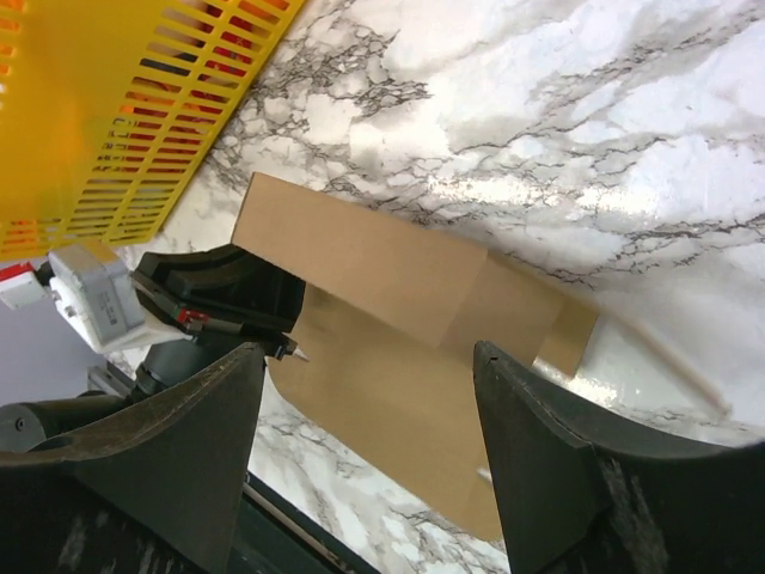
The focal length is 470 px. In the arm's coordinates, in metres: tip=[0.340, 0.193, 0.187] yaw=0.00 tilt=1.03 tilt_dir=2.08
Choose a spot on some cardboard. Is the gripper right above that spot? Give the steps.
Cardboard: at (402, 295)
Going straight down, the gripper lands at: (473, 330)
Offset right in the picture ≈ -0.034 m
Offset up in the picture ≈ 0.015 m
Picture right, in the arm's axes = (cos(yaw), sin(yaw)) = (cos(0.00), sin(0.00)) = (1.000, 0.000)
Picture up, in the arm's axes = (-sin(yaw), cos(yaw)) = (0.000, 1.000)
Move = offset right × picture right + offset up × picture up = -0.034 × (1.000, 0.000) + 0.015 × (0.000, 1.000) = (-0.034, 0.015) m
Goal = tip + move = (0.340, 0.193) + (-0.034, 0.015) = (0.306, 0.208) m
Distance to move = √((-0.034)² + 0.015²) = 0.037 m
Lined up (within 0.02 m)? 0.037 ≥ 0.02, so no
